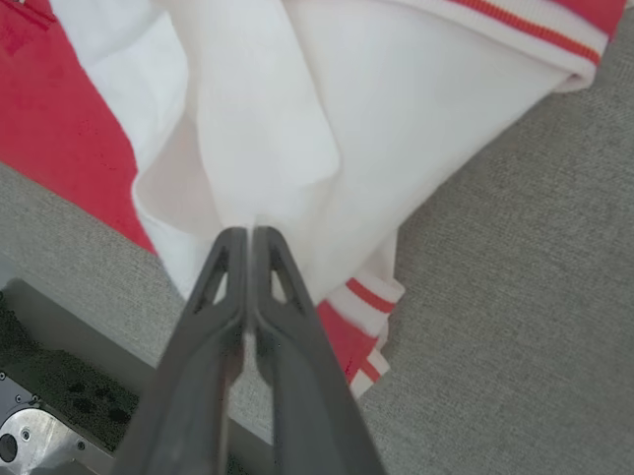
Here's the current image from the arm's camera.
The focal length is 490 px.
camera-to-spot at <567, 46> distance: 121 mm
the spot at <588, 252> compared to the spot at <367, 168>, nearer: the spot at <367, 168>
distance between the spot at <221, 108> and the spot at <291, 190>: 28 mm
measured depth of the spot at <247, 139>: 121 mm
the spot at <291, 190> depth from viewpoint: 120 mm
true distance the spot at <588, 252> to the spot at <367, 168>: 79 mm
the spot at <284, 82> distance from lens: 121 mm
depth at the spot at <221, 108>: 120 mm
